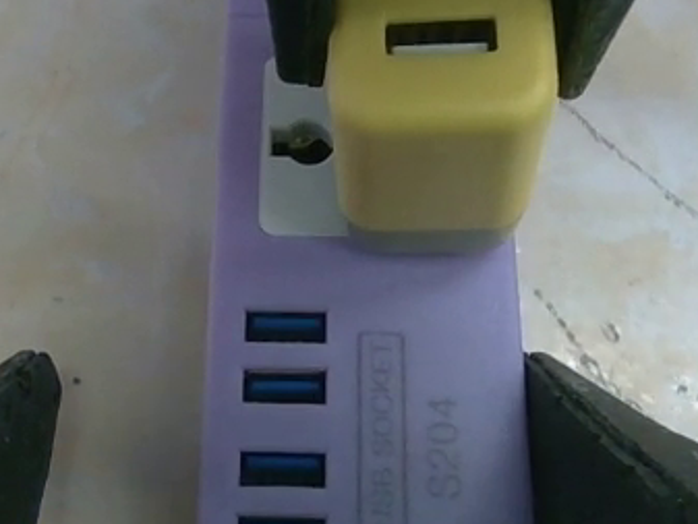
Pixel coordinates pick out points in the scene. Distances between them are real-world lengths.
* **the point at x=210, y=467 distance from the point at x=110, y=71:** 0.097 meters
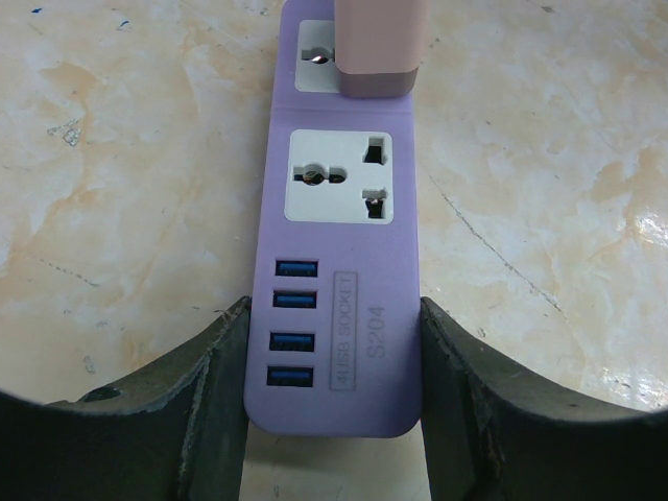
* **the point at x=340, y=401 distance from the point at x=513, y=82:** 0.181 meters
